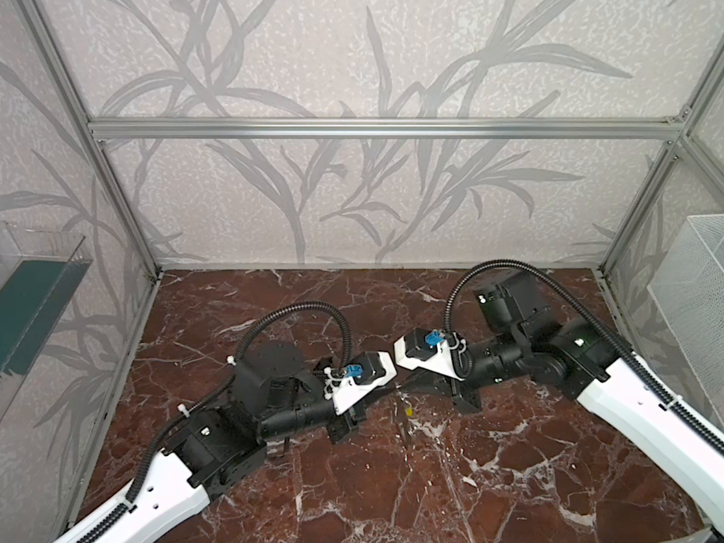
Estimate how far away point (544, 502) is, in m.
0.868
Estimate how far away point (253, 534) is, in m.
0.827
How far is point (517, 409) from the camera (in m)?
0.987
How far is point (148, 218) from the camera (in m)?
1.152
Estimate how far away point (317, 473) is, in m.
0.901
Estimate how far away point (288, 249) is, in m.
1.239
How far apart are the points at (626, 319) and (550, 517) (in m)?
0.586
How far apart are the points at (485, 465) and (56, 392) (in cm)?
82.4
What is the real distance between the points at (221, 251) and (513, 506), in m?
0.895
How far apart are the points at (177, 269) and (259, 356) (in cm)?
84.0
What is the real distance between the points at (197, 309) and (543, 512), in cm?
86.0
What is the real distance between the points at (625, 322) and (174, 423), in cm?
108.8
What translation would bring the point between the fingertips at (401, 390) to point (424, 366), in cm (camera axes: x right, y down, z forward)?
1.8, -4.4, -9.6
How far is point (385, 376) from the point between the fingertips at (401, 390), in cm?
13.7
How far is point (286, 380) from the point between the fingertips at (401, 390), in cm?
21.8
